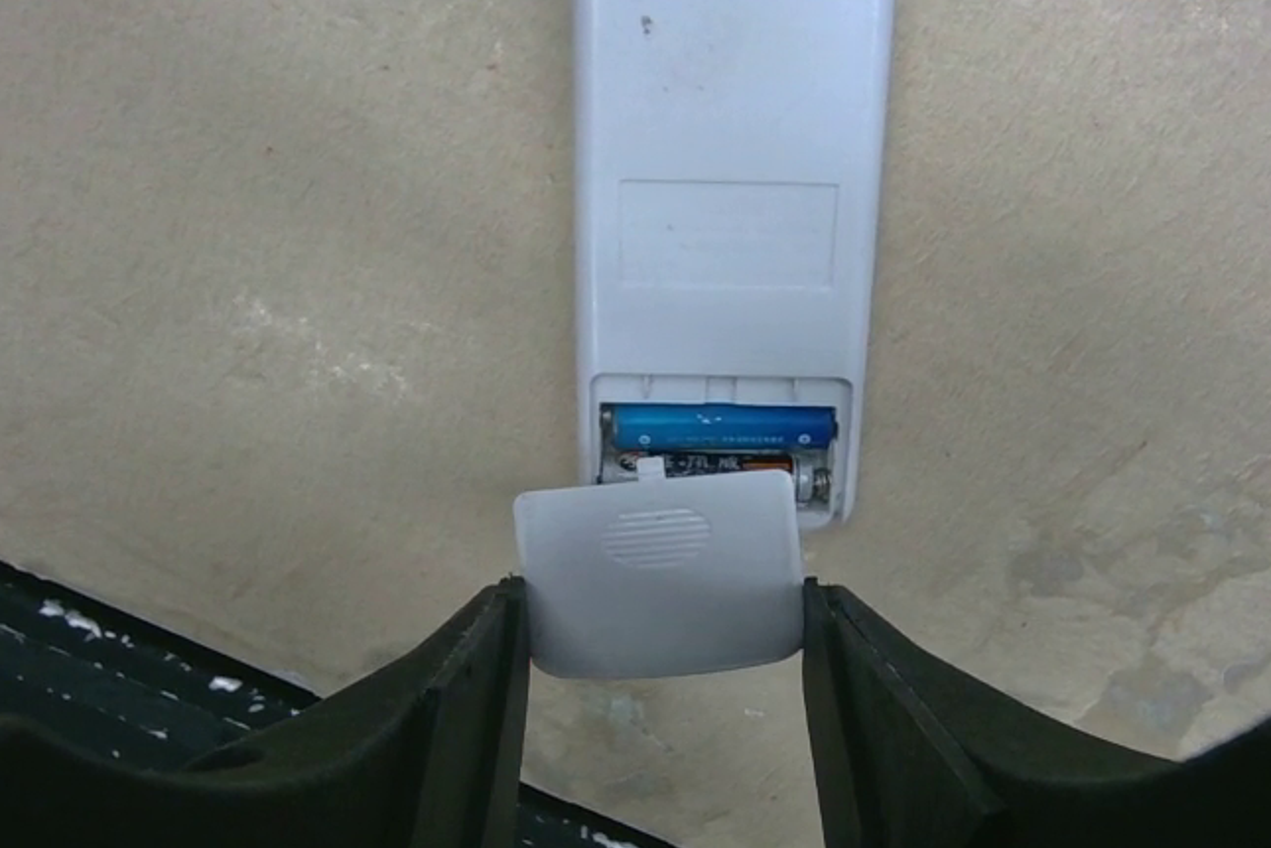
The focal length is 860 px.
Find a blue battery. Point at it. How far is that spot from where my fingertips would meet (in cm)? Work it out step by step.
Where the fingertips would meet: at (670, 592), depth ≈ 14.8 cm
Blue battery: at (645, 426), depth ≈ 16.3 cm
Forward = object depth − fingertip depth = 16.3 − 14.8 = 1.5 cm
Right of the fingertips ≈ -0.5 cm
Down from the fingertips ≈ -2.9 cm
Straight-line distance = √(forward² + right² + down²) = √(1.5² + (-0.5)² + (-2.9)²) = 3.3 cm
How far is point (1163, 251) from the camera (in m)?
0.168
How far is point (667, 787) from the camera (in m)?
0.205
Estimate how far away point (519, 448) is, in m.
0.180
